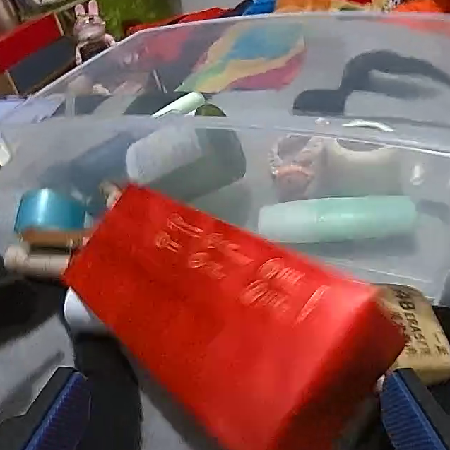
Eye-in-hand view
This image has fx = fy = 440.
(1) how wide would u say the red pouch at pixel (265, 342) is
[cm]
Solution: Probably around 4.9 cm.
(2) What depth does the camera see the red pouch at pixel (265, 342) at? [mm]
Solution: The camera is 104 mm from the red pouch at pixel (265, 342).
